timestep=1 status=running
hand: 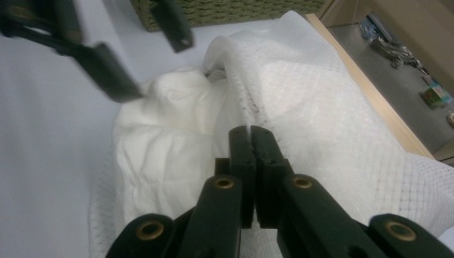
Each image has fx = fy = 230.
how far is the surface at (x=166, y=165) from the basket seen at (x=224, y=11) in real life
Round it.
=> ~11 inches.
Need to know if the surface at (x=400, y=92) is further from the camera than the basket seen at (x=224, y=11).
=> Yes.
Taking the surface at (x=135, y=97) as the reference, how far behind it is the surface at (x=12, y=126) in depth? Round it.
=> ~3 inches.
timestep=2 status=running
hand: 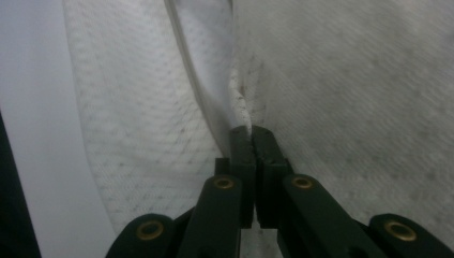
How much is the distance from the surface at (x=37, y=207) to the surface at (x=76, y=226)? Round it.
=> ~1 inch.
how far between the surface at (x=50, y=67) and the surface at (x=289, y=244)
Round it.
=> ~6 inches.
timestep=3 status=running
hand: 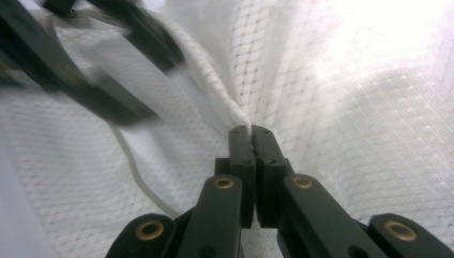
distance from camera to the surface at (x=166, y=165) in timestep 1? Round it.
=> ~7 inches.
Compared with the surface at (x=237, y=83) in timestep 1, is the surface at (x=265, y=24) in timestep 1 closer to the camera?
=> No.
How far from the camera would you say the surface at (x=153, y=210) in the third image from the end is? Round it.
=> ~7 inches.
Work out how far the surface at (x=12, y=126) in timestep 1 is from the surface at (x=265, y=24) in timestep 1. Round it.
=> ~15 inches.
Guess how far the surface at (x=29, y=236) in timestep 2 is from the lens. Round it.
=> ~5 inches.
